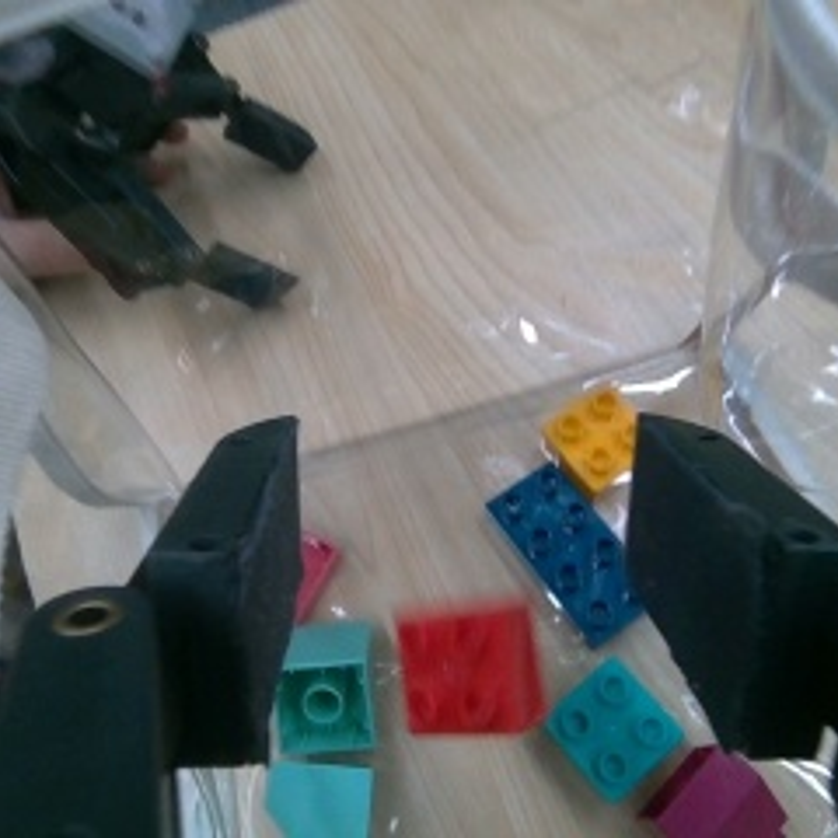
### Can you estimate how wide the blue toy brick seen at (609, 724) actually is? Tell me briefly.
The width of the blue toy brick seen at (609, 724) is 3.2 cm.

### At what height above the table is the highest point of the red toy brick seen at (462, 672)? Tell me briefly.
The top of the red toy brick seen at (462, 672) is 3.1 cm above the table.

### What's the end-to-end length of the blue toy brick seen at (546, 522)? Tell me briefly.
The length of the blue toy brick seen at (546, 522) is about 6.2 cm.

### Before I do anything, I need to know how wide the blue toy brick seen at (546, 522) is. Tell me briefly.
The blue toy brick seen at (546, 522) measures 3.0 cm across.

